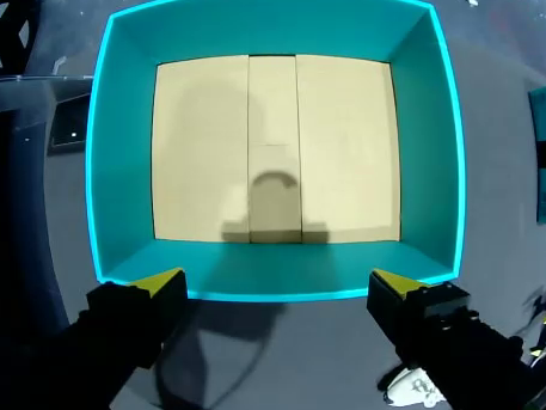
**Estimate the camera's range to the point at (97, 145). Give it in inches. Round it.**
roughly 8 inches

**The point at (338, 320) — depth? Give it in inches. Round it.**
roughly 14 inches

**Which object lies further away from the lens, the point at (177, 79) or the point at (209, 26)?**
the point at (177, 79)

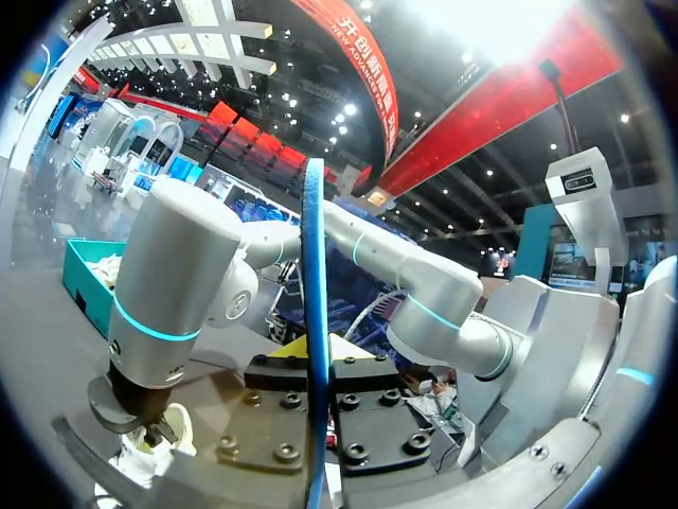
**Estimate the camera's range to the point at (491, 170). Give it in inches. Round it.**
roughly 171 inches

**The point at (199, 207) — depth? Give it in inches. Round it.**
roughly 5 inches

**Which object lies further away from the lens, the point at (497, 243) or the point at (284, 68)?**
the point at (497, 243)

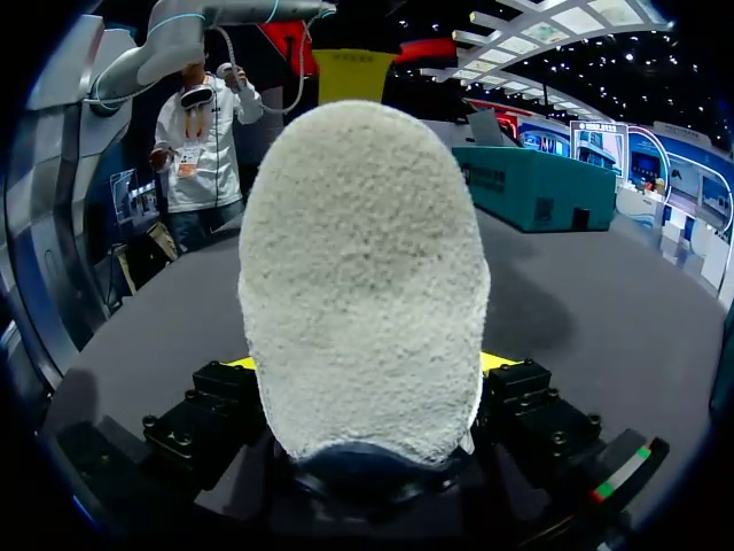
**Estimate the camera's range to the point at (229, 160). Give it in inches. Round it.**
roughly 37 inches

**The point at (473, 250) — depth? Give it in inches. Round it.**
roughly 2 inches

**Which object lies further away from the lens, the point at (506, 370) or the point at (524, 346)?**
the point at (524, 346)

